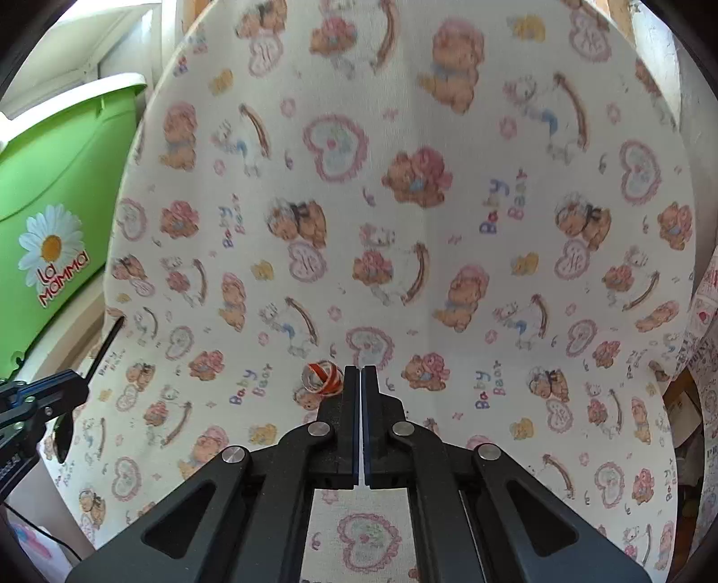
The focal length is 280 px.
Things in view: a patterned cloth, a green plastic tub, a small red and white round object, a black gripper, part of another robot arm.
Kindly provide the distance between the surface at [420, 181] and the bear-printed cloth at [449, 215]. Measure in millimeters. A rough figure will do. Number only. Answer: 23
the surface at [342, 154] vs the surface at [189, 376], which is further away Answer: surface at [189, 376]
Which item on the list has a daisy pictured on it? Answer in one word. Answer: Tub
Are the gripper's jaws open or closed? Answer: The gripper's jaws are closed, or very nearly so.
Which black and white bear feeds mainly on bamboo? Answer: The giant panda feeds mainly on bamboo.
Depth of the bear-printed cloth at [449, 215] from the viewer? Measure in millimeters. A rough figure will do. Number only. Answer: 131
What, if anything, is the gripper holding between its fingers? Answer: Nothing
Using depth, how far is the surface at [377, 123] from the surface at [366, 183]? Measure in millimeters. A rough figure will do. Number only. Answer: 32
